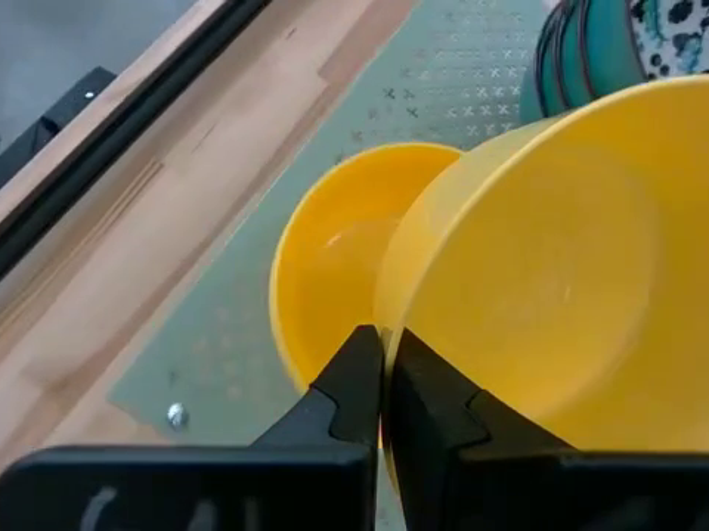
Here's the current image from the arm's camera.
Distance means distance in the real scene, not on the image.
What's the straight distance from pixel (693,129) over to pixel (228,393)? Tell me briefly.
Pixel (693,129) and pixel (228,393) are 20.0 cm apart.
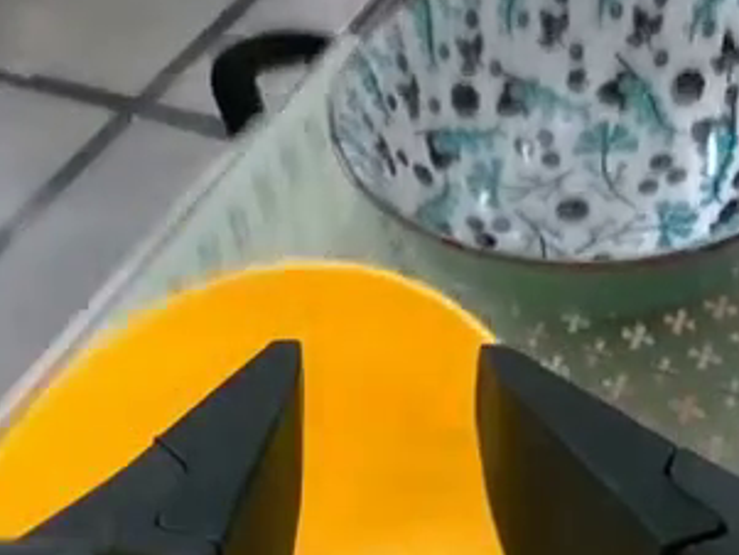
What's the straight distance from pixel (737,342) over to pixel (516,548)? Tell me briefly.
Pixel (737,342) and pixel (516,548) are 13.5 cm apart.
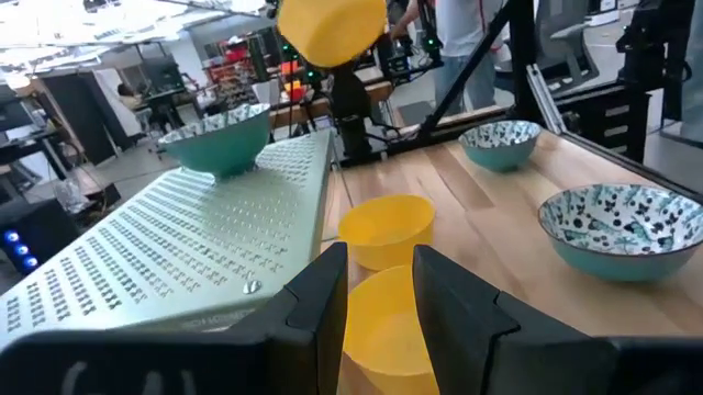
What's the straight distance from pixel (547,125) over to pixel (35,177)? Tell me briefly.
Pixel (547,125) and pixel (35,177) are 508.2 cm apart.
